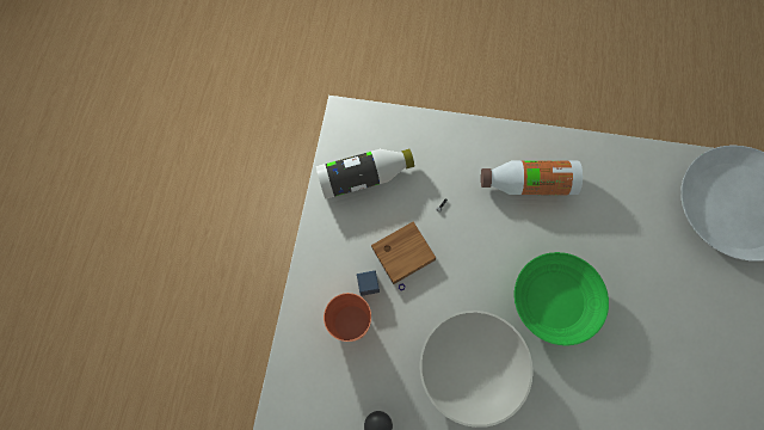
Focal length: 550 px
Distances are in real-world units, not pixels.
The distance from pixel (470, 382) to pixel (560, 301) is 7.0 in.
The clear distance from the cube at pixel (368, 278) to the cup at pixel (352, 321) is 0.5 in.
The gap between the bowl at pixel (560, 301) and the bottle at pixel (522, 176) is 3.7 in.
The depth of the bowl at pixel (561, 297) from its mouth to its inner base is 1.1 in.
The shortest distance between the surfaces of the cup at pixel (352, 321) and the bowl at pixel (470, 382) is 3.1 in.
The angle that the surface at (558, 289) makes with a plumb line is 90 degrees.
